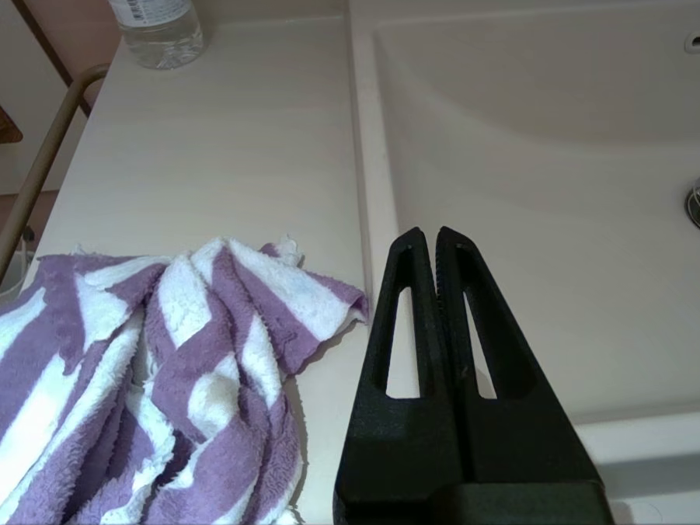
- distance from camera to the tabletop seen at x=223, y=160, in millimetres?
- 391 mm
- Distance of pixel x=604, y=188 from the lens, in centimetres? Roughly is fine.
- 41 cm
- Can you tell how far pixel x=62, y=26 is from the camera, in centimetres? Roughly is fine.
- 51 cm
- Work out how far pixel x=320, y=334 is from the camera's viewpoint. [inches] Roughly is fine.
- 11 in
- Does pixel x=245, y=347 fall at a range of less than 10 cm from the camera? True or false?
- false
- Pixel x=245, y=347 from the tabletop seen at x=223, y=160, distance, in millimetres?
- 189 mm
